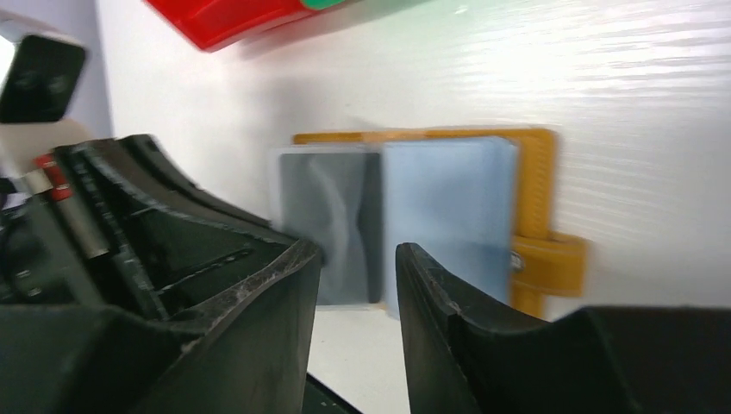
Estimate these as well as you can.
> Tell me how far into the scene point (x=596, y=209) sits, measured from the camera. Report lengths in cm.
I'd estimate 14 cm.
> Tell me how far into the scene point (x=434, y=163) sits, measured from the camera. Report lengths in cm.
I'd estimate 18 cm.
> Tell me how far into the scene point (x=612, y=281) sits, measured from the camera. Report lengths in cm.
I'd estimate 14 cm.
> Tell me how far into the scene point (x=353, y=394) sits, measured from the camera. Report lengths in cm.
I'd estimate 26 cm.
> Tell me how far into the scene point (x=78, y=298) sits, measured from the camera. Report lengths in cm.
I'd estimate 16 cm.
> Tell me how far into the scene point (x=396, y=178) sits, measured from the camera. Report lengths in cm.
I'd estimate 19 cm.
